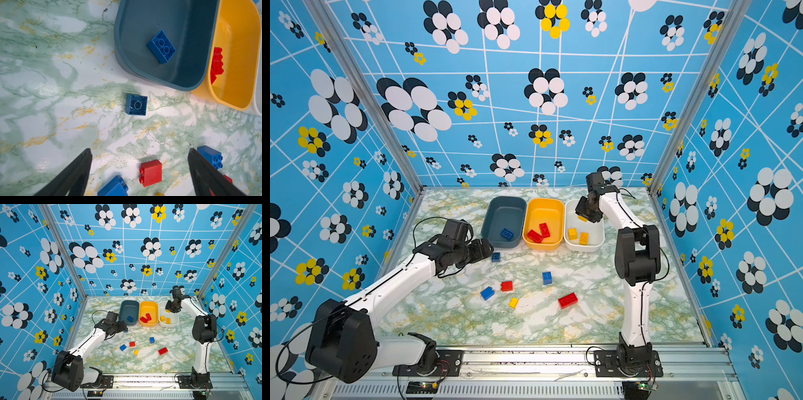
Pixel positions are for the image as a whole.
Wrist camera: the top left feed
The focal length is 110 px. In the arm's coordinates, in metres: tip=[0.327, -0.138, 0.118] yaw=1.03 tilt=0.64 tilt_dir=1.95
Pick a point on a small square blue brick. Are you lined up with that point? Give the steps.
Small square blue brick: at (136, 105)
Spot straight below the gripper: (112, 124)
Offset right in the picture ≈ 0.040 m
Offset up in the picture ≈ 0.031 m
Picture right, in the arm's axes = (cos(yaw), sin(yaw)) = (cos(1.03), sin(1.03)) = (0.515, 0.857)
Picture up, in the arm's axes = (-sin(yaw), cos(yaw)) = (-0.857, 0.515)
Move = offset right * picture right + offset up * picture up = 0.040 * (0.515, 0.857) + 0.031 * (-0.857, 0.515) = (-0.006, 0.050) m
New position = tip + move = (0.327, -0.138) + (-0.006, 0.050) = (0.321, -0.088) m
Length of the move = sqrt((-0.006)^2 + 0.050^2) = 0.050 m
Lined up (within 0.02 m)? 0.050 >= 0.02, so no
